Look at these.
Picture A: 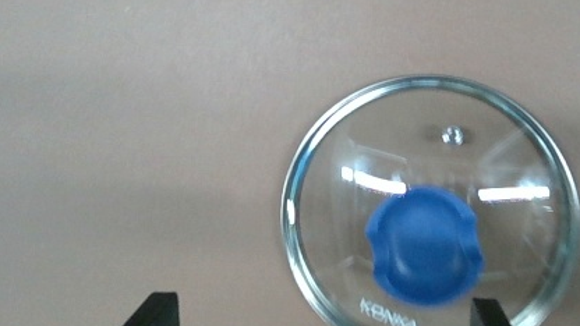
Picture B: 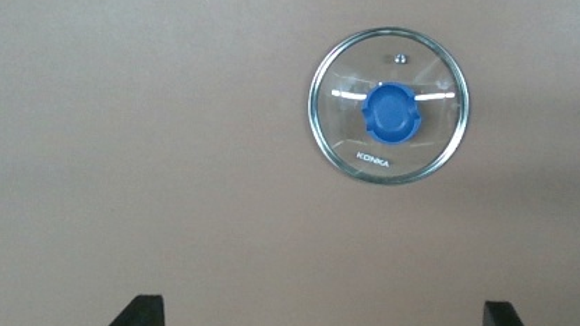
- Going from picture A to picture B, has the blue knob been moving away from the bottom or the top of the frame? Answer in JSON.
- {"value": "the bottom"}
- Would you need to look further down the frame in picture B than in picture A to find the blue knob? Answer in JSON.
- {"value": "no"}
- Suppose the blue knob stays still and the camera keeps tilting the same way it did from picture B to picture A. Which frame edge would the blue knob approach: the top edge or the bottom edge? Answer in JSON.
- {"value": "the bottom edge"}
